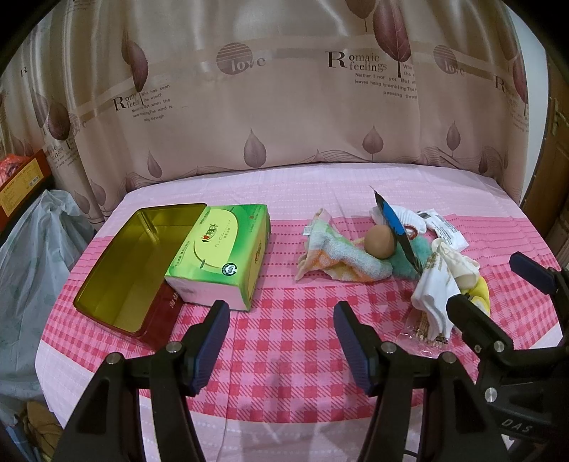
What distance separates the open gold tin near x=132, y=259 from the camera?
approximately 338 millimeters
How far away from the viewer does the tabletop near x=285, y=341 sit?
approximately 219 millimeters
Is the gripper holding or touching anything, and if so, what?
The gripper does not appear to be holding anything.
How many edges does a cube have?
A cube has twelve edges.
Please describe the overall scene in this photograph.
A table covered with a red-and-white checked cloth stands in front of a beige curtain decorated with leaf motifs and lettering. Various household items lie on it, with black robotic parts visible in the foreground. Plastic bags and a wooden surface can be seen at the edges of the scene.
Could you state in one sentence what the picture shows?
The picture shows black robotic gripper parts in front of a table with a checked cloth and assorted household items, with a patterned curtain behind it.
